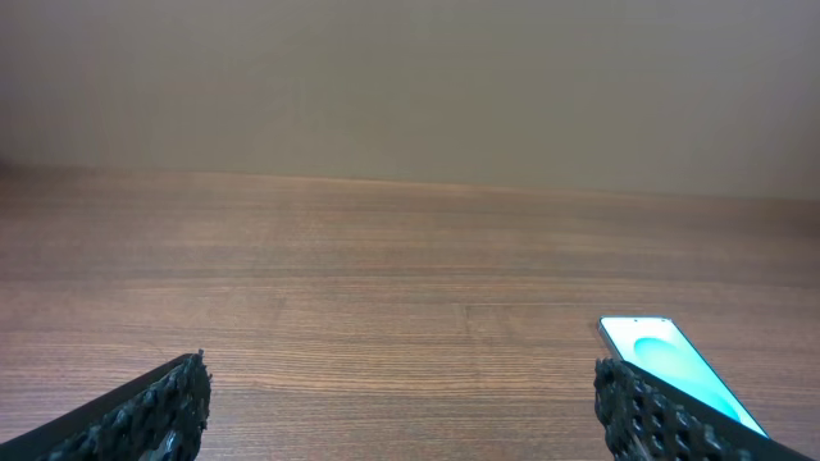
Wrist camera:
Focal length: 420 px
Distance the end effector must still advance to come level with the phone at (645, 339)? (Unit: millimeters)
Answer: 207mm
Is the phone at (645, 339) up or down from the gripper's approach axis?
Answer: down
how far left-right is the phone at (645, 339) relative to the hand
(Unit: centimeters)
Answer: right: 20.1cm
